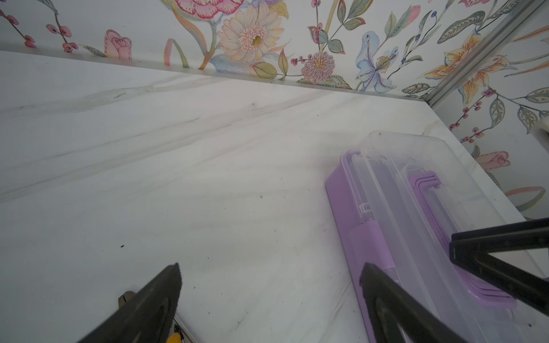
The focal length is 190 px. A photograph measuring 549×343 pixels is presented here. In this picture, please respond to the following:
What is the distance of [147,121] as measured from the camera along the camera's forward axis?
12.66 inches

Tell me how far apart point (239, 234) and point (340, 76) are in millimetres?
494

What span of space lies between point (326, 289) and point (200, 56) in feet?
1.594

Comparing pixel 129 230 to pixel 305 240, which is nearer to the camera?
pixel 129 230

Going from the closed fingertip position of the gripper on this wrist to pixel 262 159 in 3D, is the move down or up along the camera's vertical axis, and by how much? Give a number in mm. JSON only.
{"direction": "up", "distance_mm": 63}

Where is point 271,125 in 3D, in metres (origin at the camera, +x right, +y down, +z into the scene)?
(-0.001, -0.078, 0.391)

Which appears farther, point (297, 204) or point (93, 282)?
point (297, 204)

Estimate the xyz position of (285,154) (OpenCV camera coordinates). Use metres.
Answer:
(0.026, -0.021, 0.359)

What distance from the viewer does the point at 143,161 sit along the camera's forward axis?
0.283 m

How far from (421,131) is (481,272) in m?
0.479

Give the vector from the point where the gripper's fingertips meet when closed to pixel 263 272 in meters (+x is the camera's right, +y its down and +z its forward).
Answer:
(-0.010, 0.075, 0.150)

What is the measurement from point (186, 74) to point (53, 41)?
0.788ft

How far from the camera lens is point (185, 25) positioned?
38.3cm

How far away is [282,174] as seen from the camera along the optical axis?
0.334 meters

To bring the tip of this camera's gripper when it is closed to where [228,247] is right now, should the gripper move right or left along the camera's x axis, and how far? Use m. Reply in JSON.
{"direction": "left", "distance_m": 0.056}

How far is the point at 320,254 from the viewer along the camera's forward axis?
0.276 m

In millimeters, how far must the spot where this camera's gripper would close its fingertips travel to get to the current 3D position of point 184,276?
176

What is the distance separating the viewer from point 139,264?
217 mm

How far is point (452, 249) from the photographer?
7.30 inches

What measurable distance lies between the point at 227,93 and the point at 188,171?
196 millimetres

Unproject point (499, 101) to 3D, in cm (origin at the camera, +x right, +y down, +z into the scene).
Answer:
(63.5, -16.9, 53.4)

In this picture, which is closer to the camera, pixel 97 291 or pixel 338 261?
pixel 97 291

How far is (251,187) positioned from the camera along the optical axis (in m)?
0.305

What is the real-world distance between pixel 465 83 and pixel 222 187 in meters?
0.801

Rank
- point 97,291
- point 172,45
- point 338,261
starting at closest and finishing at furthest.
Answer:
point 97,291 < point 338,261 < point 172,45

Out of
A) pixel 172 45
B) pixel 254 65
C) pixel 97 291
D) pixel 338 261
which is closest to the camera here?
pixel 97 291

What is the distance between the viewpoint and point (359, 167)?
10.45 inches
